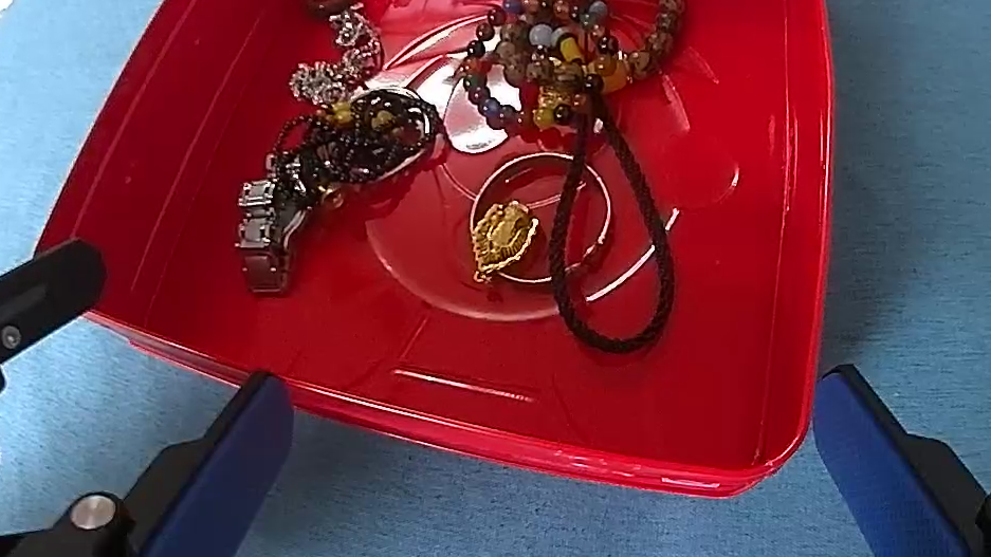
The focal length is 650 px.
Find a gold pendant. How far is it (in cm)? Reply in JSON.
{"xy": [502, 240], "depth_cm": 20.3}
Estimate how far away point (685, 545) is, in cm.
15.6
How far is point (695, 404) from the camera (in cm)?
17.7
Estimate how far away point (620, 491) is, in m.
0.168
